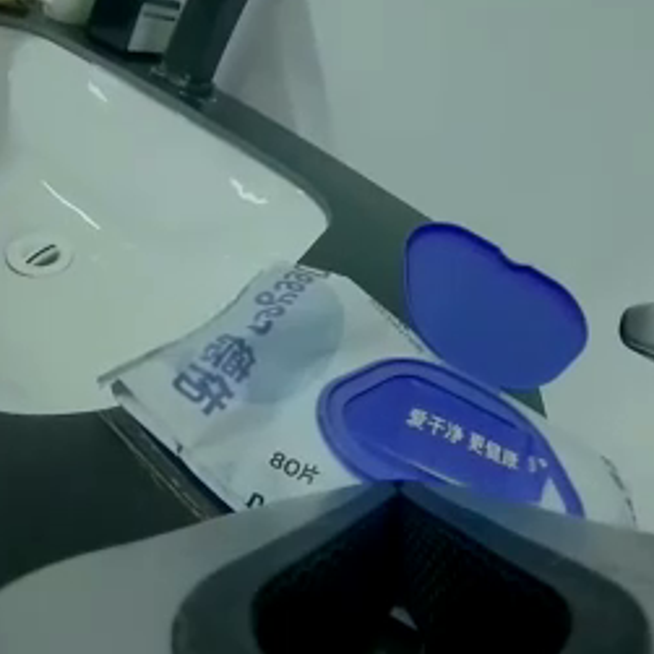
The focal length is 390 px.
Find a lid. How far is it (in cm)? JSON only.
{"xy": [491, 308], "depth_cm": 20.0}
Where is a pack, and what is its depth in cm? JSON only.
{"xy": [295, 373], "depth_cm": 13.1}
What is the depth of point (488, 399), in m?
0.167
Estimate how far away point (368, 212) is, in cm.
35.4
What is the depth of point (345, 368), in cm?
14.2
